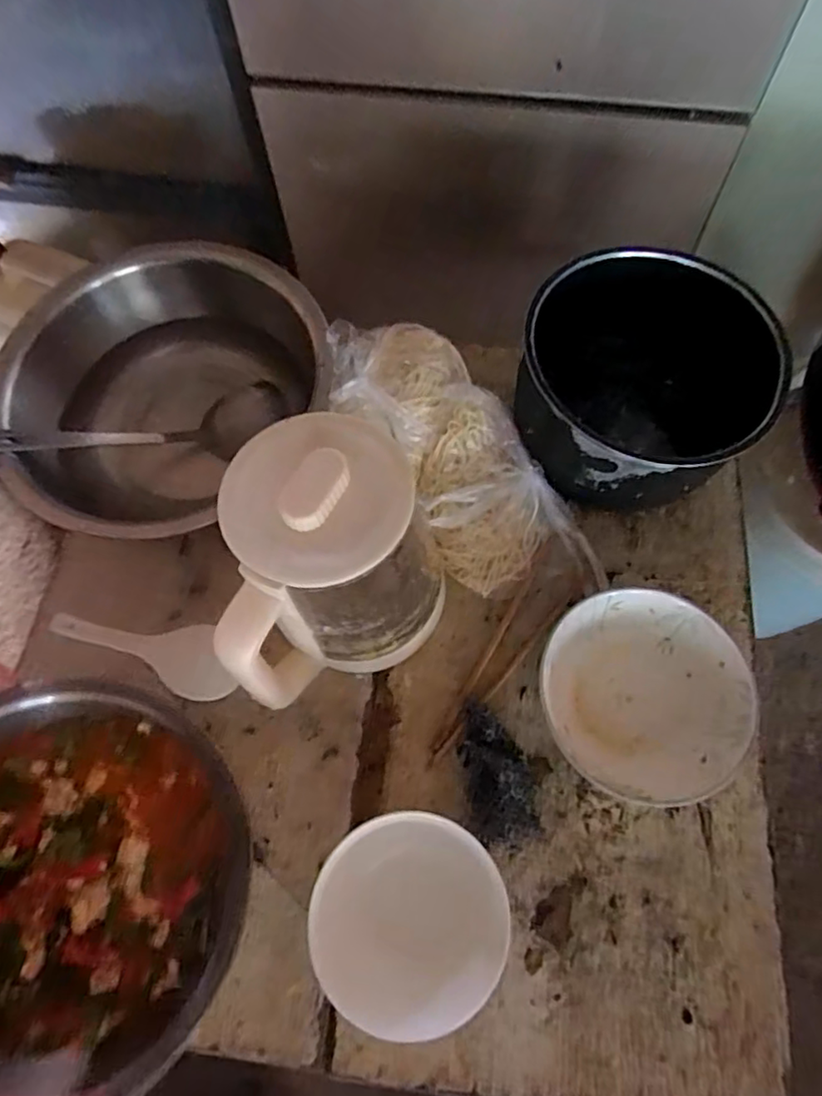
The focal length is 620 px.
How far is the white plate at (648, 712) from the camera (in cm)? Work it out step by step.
Edge pixels: (539, 697), (758, 697)
True span ≈ 18.7 cm
Span in pixels = 758 − 539 = 219 px
Distance = focal length × true span ÷ span in pixels = 620 × 18.7 ÷ 219 = 52.9 cm
